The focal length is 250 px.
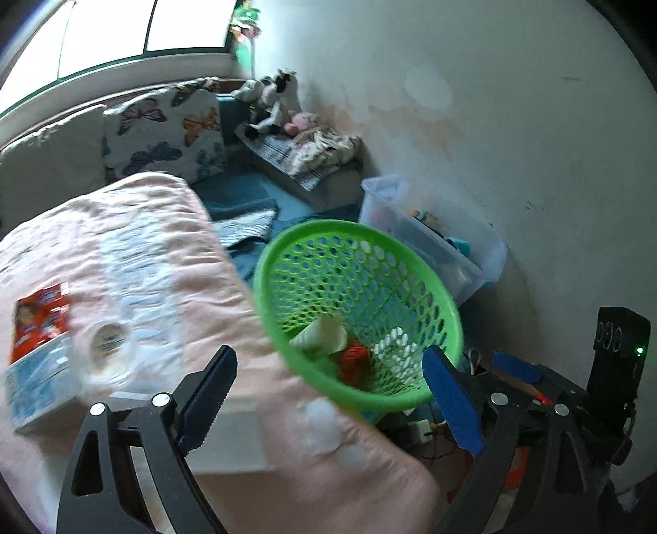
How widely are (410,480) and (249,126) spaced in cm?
134.6

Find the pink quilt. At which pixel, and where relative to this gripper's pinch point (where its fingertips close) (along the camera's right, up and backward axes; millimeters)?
(135,263), offset (-231, 54, -110)

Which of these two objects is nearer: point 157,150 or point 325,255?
point 325,255

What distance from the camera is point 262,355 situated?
20.9 cm

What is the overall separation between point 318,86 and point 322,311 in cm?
107.7

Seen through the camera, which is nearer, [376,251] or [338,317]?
[376,251]

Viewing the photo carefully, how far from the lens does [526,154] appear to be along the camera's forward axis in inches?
20.37

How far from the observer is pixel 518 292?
27.56 inches

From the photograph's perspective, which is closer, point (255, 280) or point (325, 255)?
point (255, 280)

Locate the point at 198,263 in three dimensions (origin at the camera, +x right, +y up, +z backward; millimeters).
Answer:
(-147, 18, -262)

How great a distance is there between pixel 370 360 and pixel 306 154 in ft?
2.495

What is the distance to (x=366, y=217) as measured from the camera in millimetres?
698

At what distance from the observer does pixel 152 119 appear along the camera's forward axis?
26.57 inches

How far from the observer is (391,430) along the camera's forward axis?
17.37 inches

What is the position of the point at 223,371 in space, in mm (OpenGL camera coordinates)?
(-44, -39, -95)

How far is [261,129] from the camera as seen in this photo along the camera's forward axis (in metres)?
1.011

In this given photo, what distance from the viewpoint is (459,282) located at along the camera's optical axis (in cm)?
57.4

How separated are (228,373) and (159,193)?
384 millimetres
